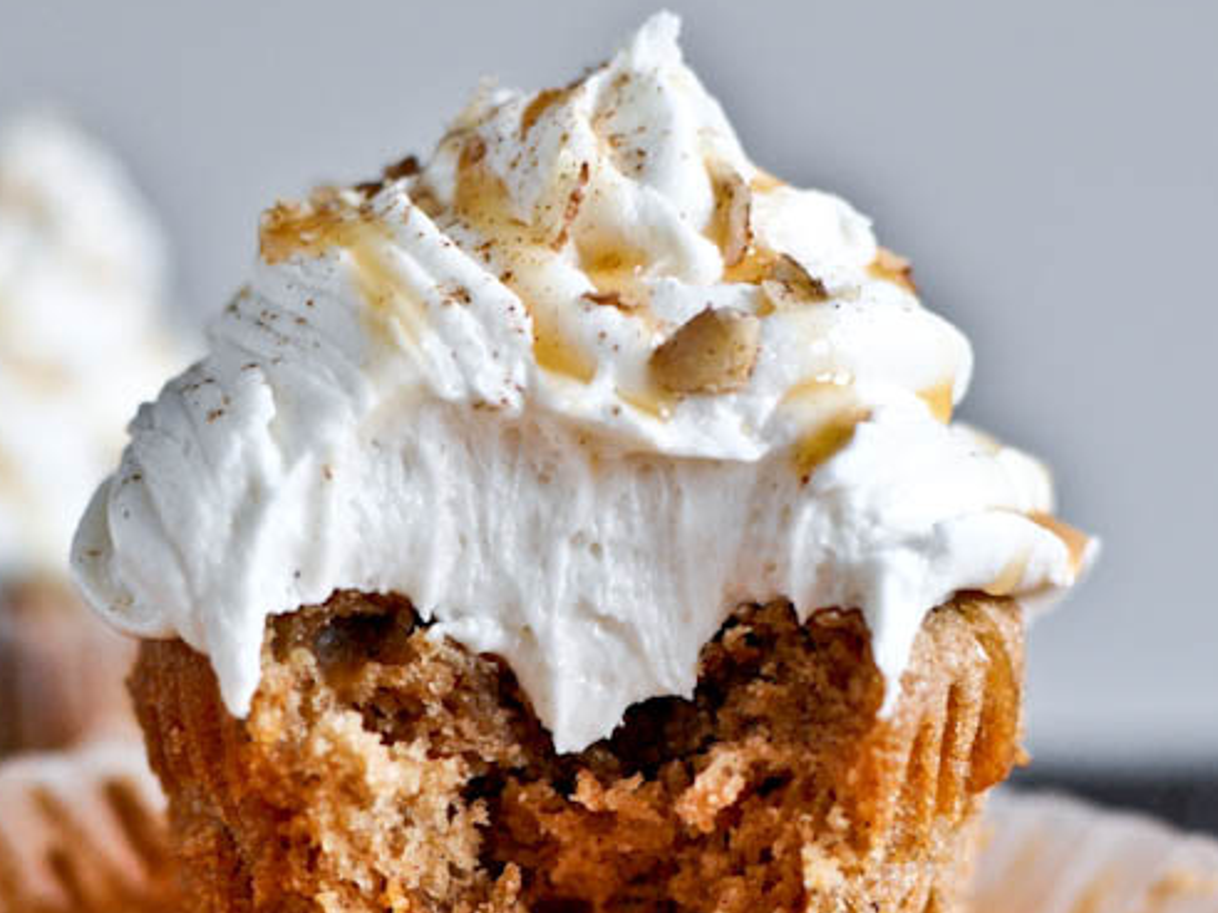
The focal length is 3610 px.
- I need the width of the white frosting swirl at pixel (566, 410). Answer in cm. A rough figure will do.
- 6 centimeters
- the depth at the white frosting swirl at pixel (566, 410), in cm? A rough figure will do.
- 26 centimeters
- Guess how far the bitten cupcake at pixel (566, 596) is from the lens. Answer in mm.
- 261 millimeters
